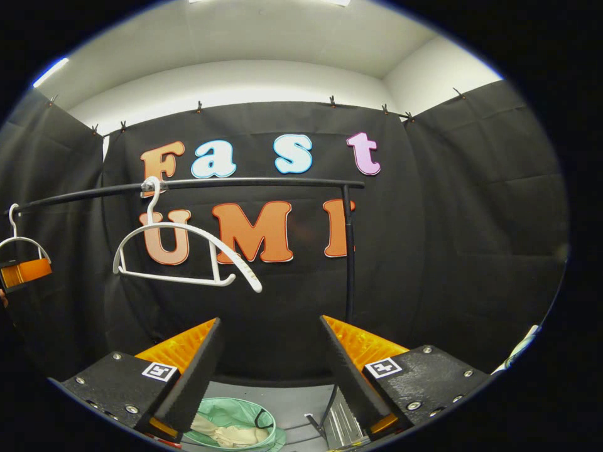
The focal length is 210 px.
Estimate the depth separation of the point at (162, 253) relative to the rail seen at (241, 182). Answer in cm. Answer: The point at (162, 253) is 44.4 cm farther back.
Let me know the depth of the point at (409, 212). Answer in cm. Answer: Depth: 109.5 cm.
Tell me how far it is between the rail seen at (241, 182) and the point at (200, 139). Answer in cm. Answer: That's roughly 81.5 cm.
